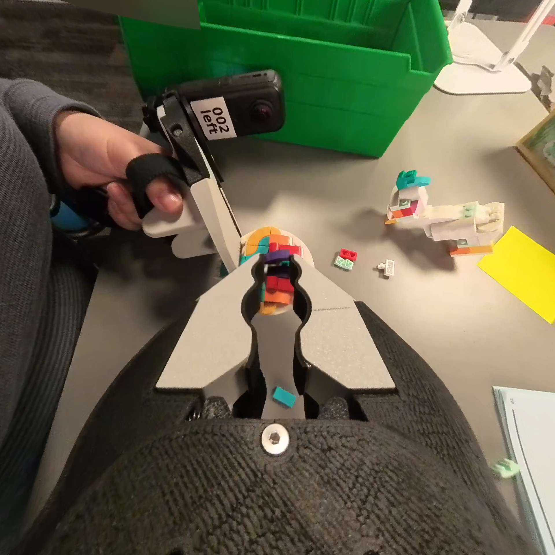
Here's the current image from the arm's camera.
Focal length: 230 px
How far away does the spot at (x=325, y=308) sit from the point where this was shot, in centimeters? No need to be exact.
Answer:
9 centimeters.
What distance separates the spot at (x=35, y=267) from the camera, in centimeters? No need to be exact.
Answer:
15 centimeters.
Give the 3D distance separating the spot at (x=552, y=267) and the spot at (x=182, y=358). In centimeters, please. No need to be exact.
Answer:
35 centimeters.
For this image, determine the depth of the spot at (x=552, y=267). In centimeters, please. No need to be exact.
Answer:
24 centimeters.
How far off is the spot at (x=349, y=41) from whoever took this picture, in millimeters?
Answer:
330 millimeters.
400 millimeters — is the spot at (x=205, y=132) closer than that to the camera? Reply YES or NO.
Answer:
YES.
